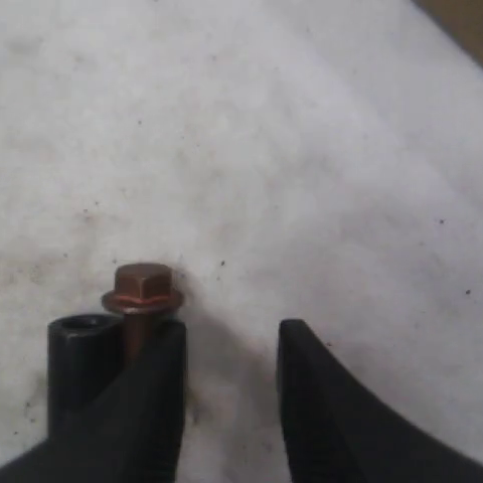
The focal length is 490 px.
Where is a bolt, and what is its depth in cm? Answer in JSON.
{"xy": [144, 296], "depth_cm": 12.1}
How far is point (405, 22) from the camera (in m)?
0.136
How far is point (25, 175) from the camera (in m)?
0.133
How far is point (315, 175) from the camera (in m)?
0.136
